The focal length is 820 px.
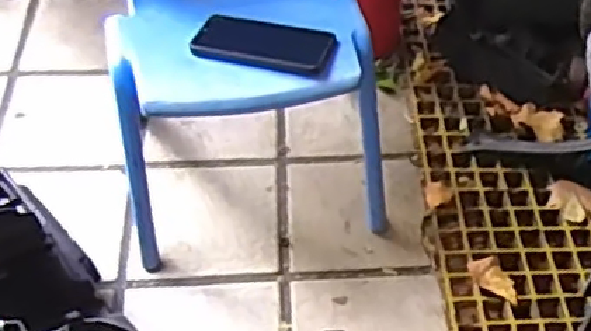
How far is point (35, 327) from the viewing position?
94.6cm

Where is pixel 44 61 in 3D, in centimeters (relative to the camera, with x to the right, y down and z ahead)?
(-41.9, -17.6, 144.9)

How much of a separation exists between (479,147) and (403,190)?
0.140m

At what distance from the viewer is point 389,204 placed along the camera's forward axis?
1.189 metres

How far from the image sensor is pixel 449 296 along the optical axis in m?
1.088

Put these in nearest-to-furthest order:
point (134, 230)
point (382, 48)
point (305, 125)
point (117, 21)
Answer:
point (117, 21), point (134, 230), point (305, 125), point (382, 48)

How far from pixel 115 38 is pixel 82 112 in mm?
374

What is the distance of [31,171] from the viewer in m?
1.224

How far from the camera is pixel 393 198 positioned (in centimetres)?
120.1

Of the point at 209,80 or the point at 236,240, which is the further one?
the point at 236,240

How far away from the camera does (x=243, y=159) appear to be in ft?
4.185

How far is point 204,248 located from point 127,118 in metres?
0.223

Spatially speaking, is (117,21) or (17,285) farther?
(117,21)

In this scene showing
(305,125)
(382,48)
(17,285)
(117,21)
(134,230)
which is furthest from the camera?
(382,48)

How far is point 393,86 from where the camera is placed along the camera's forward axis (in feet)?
4.442

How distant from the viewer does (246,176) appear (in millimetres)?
1238

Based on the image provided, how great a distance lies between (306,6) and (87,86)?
1.670 ft

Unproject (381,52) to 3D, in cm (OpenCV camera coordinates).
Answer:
(15.1, -19.9, 144.1)

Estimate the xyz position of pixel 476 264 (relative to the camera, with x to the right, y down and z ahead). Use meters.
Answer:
(0.253, 0.138, 1.127)

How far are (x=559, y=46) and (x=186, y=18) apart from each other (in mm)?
682

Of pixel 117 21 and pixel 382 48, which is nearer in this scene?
pixel 117 21

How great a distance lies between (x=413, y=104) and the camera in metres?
1.335

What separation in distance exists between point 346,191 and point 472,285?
23.9 centimetres
